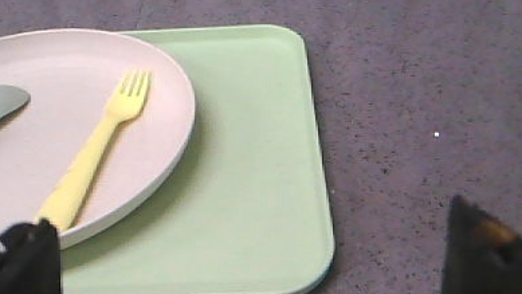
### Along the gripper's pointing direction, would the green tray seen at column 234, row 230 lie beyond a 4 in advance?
yes

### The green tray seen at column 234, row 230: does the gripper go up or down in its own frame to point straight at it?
down

